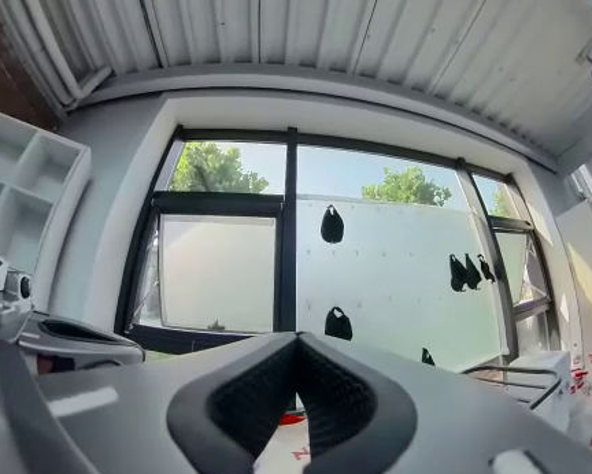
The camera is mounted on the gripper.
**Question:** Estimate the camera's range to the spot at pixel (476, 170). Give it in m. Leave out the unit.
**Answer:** 1.639

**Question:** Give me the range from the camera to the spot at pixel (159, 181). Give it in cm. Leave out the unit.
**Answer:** 121.5

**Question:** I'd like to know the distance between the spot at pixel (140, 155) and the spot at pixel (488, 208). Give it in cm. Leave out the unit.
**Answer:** 280.5

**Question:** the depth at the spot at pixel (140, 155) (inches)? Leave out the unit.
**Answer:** 40.0

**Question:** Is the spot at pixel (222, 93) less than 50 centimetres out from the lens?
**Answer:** No

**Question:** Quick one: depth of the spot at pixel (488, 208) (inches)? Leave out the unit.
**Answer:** 59.8

